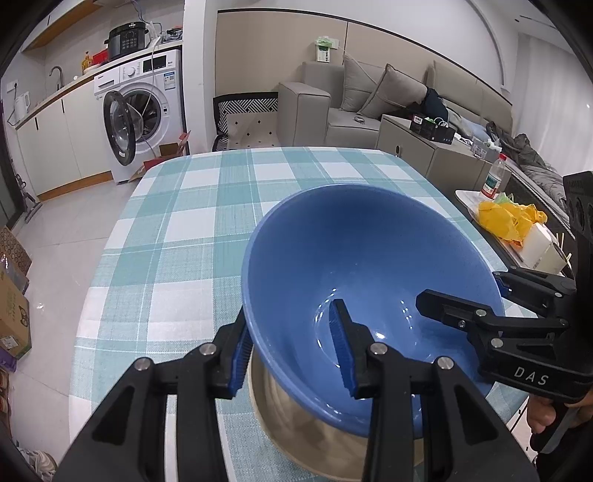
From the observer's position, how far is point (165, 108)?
101.7 centimetres

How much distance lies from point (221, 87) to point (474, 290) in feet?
6.575

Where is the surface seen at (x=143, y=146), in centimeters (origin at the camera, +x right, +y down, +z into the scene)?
(-97.4, -64.4, 112.4)

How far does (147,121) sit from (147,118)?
18mm

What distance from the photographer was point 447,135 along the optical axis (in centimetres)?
69.7

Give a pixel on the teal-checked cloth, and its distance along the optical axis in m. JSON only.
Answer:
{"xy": [178, 230], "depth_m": 0.306}

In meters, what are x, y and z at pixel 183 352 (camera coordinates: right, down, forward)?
(-0.108, 0.102, 0.184)

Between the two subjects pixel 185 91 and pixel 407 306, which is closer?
pixel 407 306

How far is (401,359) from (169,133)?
1542 mm

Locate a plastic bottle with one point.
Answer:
(495, 178)

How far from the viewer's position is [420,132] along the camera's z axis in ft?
2.345

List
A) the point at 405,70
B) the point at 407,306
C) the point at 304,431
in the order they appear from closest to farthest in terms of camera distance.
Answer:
1. the point at 304,431
2. the point at 407,306
3. the point at 405,70

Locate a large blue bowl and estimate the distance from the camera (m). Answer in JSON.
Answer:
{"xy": [370, 251], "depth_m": 0.184}

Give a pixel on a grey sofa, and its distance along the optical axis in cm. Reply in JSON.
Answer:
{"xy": [351, 121], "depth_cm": 123.0}

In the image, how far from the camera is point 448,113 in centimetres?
115.5

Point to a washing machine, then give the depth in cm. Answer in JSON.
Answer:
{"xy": [145, 107], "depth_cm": 95.6}

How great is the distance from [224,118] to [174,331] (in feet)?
6.213

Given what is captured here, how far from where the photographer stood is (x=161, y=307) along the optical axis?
8.46 inches

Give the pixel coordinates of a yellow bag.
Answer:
[507, 218]

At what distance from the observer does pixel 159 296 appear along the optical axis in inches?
8.83

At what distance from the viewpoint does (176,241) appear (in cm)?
29.0

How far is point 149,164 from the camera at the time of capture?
3.194 feet

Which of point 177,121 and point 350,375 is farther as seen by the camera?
point 177,121
